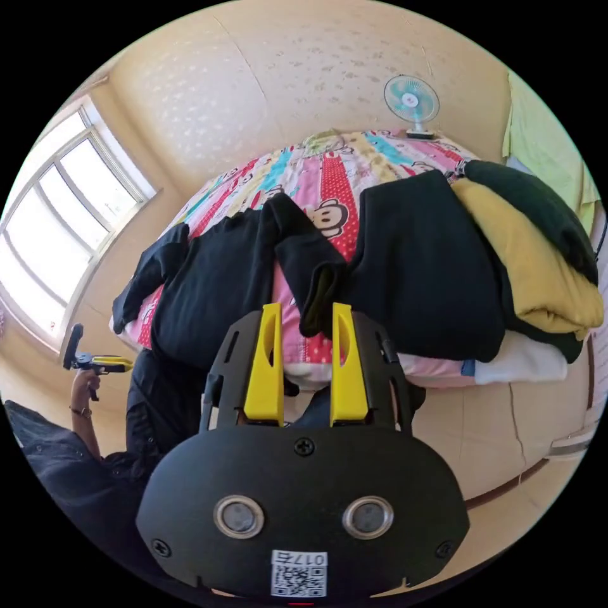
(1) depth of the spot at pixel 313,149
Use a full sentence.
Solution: Relative to the camera, the spot at pixel 313,149 sits at a depth of 1.145 m.
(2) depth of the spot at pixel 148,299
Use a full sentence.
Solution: Relative to the camera, the spot at pixel 148,299 sits at a depth of 0.744 m.
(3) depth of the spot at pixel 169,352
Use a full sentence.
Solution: Relative to the camera, the spot at pixel 169,352 sits at a depth of 0.488 m.
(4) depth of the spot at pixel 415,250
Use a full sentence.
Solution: Relative to the camera, the spot at pixel 415,250 sits at a depth of 0.238 m.
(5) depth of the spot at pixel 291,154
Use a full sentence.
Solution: Relative to the camera, the spot at pixel 291,154 sits at a depth of 1.237 m.
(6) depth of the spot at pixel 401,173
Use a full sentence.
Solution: Relative to the camera, the spot at pixel 401,173 sits at a depth of 0.599 m.
